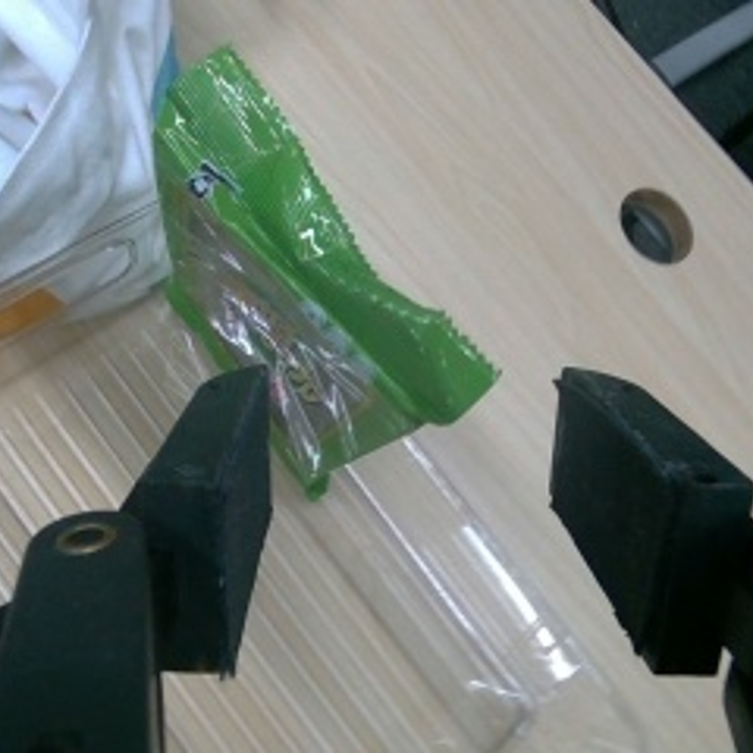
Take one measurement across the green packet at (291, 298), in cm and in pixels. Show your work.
Physical size ≈ 10.5 cm
Endpoints: (154, 132), (404, 434)
Apparent size = √((404 − 154)² + (434 − 132)²) = 392 px
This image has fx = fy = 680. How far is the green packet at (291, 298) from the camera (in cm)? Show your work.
Depth = focal length × physical size / apparent size = 680 × 10.5 / 392 = 18.2 cm
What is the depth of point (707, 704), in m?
0.321
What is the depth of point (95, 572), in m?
0.063
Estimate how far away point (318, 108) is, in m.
0.359
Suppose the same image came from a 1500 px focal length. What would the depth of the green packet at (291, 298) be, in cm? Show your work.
Depth = focal length × physical size / apparent size = 1500 × 10.5 / 392 = 40.2 cm
